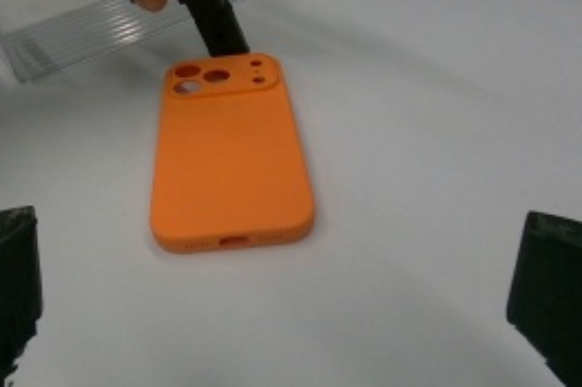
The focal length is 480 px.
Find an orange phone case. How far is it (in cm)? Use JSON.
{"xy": [233, 197], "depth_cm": 21.9}
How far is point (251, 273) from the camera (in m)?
0.20
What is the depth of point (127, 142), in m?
0.28
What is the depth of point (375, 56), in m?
0.32
